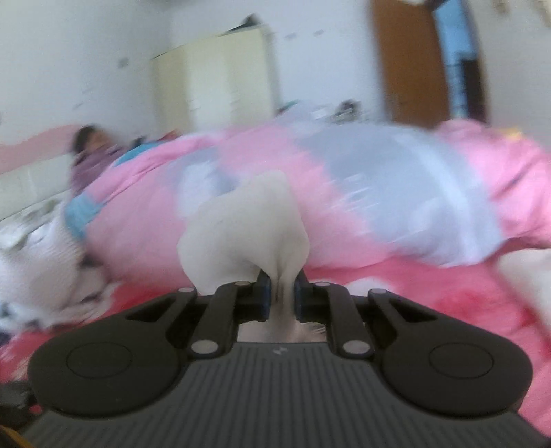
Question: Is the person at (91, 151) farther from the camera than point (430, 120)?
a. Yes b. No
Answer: b

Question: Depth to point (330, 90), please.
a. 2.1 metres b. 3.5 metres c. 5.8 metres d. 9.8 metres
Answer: a

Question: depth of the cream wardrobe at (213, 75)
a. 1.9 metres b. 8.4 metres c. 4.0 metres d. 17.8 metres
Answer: a

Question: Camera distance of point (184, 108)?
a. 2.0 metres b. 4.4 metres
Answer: a

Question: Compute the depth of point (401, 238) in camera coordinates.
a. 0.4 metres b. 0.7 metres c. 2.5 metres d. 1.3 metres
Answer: a

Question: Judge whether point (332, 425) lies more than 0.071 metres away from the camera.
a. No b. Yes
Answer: a

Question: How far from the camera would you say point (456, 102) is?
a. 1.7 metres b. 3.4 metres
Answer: a

